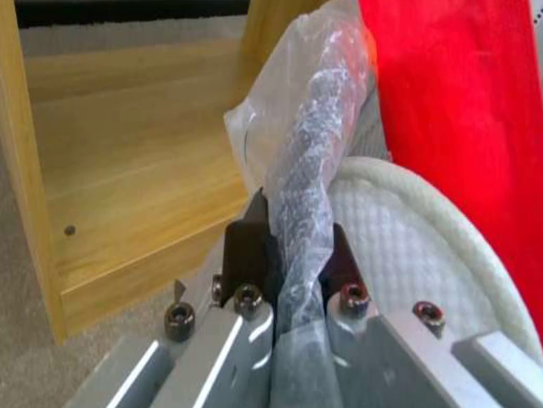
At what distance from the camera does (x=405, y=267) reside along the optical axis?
18.1 cm

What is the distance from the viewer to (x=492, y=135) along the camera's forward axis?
0.551 ft

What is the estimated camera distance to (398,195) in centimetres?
19.0

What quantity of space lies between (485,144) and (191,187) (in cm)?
43.6

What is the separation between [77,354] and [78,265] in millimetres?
101

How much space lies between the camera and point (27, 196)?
0.942ft

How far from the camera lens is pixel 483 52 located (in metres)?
0.161

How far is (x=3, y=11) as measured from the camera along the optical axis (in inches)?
8.34

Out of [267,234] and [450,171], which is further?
[450,171]

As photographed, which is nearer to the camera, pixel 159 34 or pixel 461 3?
pixel 461 3

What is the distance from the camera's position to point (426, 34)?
17.7 centimetres

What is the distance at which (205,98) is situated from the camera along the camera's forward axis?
0.679 meters

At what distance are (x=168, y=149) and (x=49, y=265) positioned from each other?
257 millimetres

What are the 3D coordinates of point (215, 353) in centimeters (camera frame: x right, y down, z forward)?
(-1.3, 2.6, 7.7)

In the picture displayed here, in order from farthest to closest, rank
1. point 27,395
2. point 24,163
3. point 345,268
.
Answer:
point 27,395, point 24,163, point 345,268

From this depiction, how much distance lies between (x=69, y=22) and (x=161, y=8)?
24.7cm

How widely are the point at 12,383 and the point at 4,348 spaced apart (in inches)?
1.53

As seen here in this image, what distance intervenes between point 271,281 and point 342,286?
0.070 feet

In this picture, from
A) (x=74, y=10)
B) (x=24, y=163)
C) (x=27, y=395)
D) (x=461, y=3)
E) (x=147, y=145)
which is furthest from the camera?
(x=74, y=10)

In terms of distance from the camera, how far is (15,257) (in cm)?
47.5

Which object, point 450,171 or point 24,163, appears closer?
point 450,171

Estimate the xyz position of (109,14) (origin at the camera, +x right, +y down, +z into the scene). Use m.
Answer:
(-0.423, -0.370, 0.869)

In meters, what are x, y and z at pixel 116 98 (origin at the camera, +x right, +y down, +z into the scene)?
(-0.278, -0.142, 0.598)
